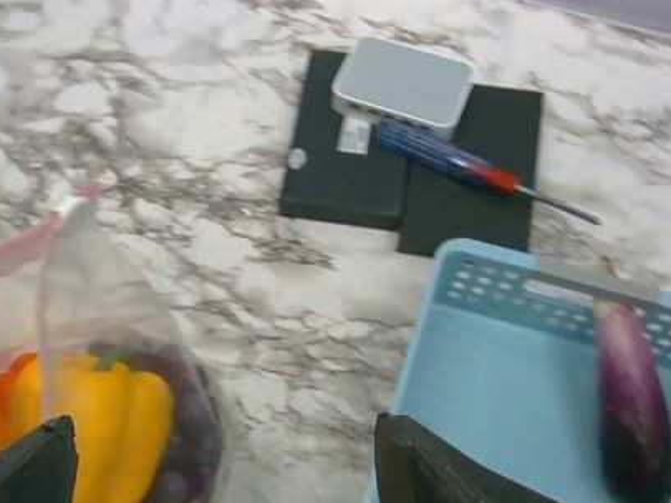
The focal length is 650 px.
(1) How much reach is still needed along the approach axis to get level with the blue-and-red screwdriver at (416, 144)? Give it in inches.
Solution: 15.0 in.
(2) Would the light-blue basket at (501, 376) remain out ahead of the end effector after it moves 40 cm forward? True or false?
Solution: False.
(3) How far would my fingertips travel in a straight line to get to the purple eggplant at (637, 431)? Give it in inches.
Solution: 14.8 in.
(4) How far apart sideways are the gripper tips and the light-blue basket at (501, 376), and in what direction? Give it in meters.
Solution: 0.195 m right.
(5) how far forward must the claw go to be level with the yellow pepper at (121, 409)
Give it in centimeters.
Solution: 9.5 cm.
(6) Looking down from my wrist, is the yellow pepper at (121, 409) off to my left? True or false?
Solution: True.
